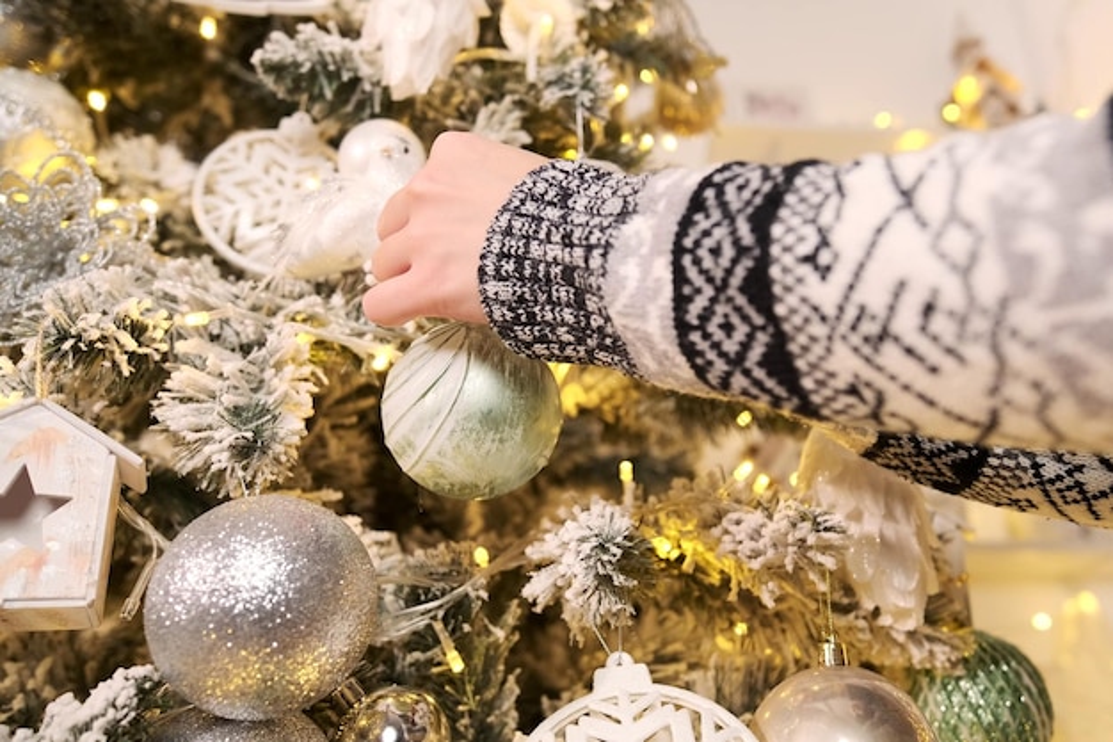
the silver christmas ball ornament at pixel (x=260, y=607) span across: 96 millimetres.
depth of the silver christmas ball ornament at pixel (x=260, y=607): 623 millimetres.
